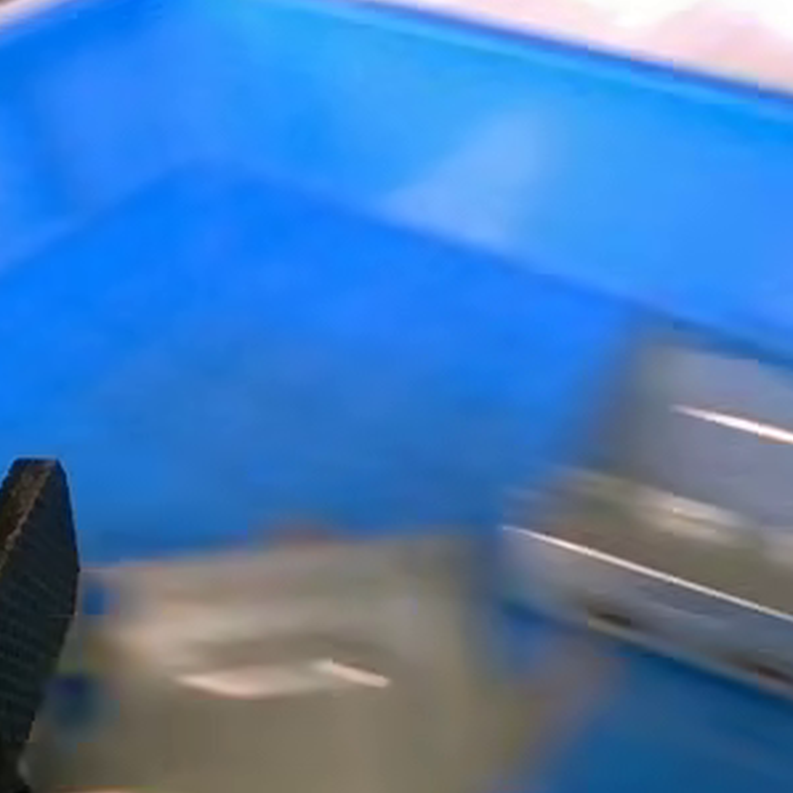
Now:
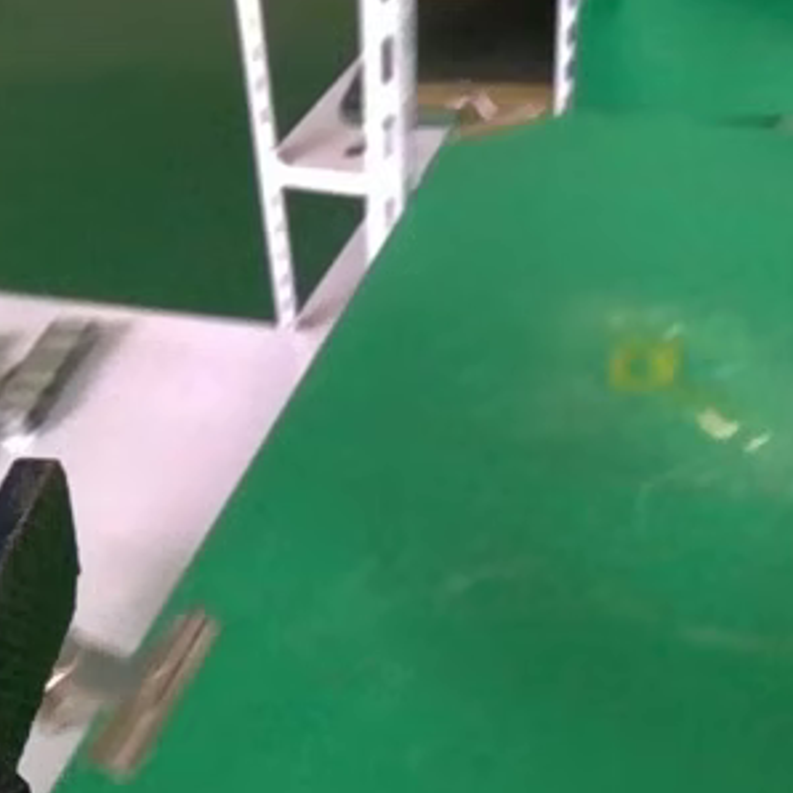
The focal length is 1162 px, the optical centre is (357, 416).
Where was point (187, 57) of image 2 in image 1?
hidden
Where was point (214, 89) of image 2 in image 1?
hidden
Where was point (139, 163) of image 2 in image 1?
hidden
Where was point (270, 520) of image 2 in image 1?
out of view
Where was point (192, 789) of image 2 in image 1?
out of view
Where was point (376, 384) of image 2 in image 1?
out of view
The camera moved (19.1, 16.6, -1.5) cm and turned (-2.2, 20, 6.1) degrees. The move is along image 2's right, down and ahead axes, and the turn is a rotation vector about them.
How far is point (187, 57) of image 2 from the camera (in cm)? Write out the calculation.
Same point in image 1: hidden, so can't triangulate
Estimated depth ≈ 311.8 cm
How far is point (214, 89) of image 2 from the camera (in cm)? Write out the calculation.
Same point in image 1: hidden, so can't triangulate
Estimated depth ≈ 293.7 cm
